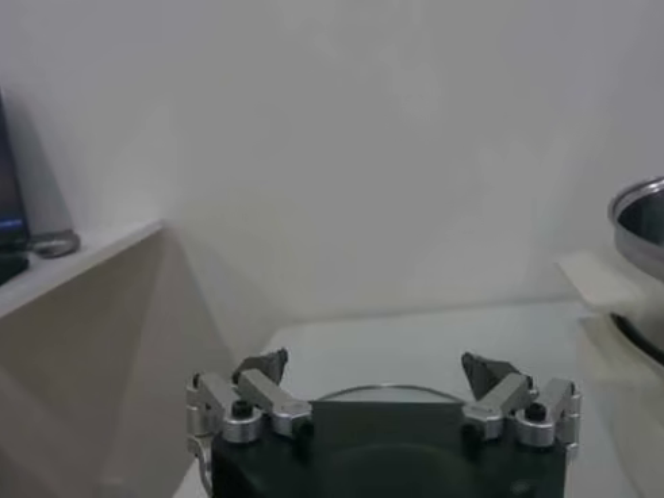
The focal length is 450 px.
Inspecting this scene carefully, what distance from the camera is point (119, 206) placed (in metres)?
0.763

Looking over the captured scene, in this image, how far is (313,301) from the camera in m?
0.721

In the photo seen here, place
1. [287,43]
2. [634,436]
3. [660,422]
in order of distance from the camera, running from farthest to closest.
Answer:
[287,43] > [634,436] > [660,422]

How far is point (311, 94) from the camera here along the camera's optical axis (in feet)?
2.079

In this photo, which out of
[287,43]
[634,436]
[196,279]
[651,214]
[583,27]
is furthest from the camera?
[196,279]

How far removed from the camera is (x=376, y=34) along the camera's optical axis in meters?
0.591

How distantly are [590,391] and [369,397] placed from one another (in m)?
0.232

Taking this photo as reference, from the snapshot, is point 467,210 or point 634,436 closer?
point 634,436

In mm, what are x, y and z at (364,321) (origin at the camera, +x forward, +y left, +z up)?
(684, -51, -111)

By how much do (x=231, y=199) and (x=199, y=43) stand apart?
0.226m

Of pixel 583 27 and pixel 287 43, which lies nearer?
pixel 583 27

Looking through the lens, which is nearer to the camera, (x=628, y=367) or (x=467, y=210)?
(x=628, y=367)

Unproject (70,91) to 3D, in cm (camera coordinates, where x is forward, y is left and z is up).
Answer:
(72.7, 41.1, 24.8)

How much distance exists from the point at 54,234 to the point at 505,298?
0.660 metres

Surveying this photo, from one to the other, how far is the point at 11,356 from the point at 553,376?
3.298ft

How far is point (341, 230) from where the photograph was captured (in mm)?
677

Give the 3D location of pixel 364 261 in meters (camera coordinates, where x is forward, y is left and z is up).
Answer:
(0.681, -0.050, -0.020)

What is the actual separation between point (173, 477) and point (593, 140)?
965 mm

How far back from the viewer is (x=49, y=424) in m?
0.962

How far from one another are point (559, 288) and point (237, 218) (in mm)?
495

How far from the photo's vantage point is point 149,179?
73.6 centimetres

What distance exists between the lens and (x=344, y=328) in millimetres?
677

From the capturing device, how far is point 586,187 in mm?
577
